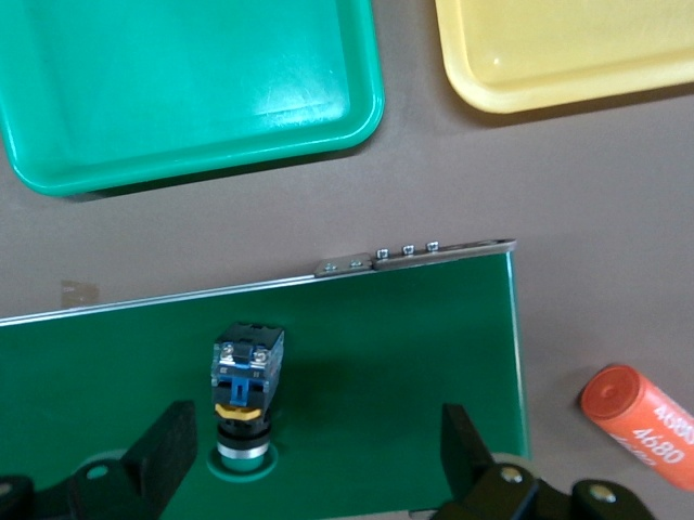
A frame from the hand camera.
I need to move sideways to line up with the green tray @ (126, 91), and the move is 144 mm left.
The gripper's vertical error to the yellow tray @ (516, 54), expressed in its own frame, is 184 mm up.
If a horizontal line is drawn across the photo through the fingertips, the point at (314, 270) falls above it.
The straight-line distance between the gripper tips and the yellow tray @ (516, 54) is 259 mm.
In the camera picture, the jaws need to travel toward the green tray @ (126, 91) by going up.
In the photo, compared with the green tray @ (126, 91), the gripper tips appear lower.
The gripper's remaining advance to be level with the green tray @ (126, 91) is 149 mm.
